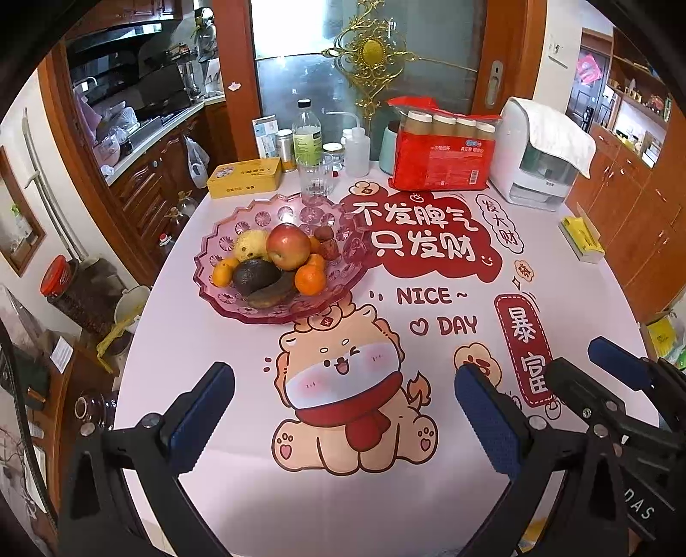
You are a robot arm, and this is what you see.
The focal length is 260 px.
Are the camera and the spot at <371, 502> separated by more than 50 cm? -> No
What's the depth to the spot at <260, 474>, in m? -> 0.255 m
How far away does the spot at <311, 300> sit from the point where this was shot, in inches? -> 14.0 in
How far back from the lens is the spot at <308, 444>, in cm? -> 28.3 cm
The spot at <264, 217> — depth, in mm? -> 466 mm
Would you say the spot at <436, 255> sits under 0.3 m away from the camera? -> No
